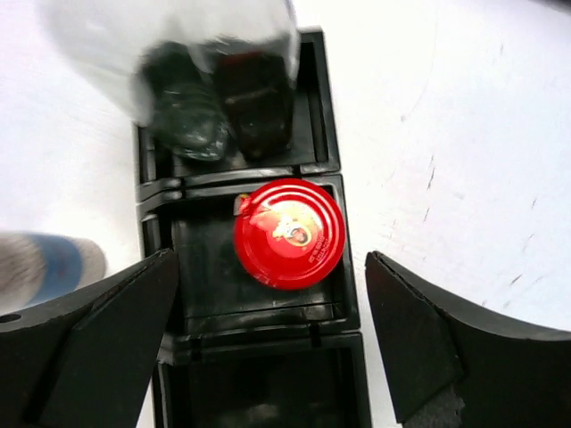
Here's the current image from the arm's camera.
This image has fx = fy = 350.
What is the distance between the camera and point (353, 129) in cm?
=> 35.5 centimeters
which is deeper point (460, 111) or point (277, 69)
=> Point (460, 111)
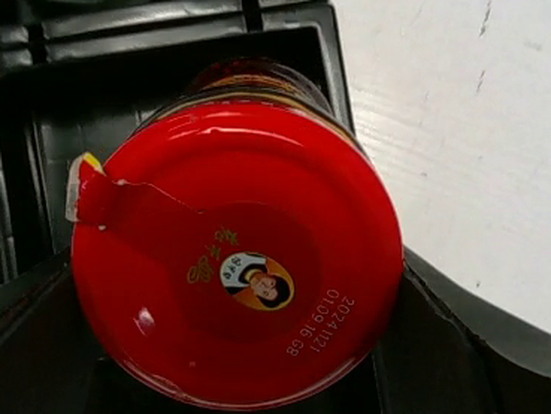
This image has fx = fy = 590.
What is the distance between the camera and point (324, 186) in cm?
=> 10.6 centimeters
which is deeper point (435, 108) or point (451, 350)
=> Point (435, 108)
